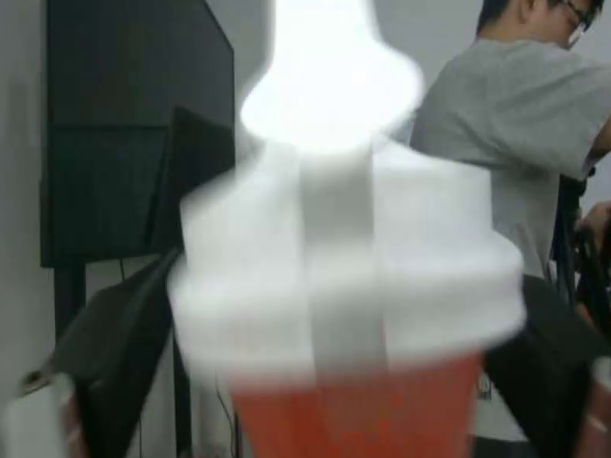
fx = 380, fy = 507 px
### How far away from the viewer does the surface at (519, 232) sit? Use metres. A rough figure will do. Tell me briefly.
Depth: 0.75 m.

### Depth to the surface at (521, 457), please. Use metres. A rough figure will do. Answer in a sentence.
The surface at (521, 457) sits about 0.72 m away.

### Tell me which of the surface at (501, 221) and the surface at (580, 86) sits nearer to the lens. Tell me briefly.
The surface at (580, 86), I think.

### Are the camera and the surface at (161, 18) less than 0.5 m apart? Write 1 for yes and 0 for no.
0

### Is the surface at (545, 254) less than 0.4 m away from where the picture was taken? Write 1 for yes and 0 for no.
0

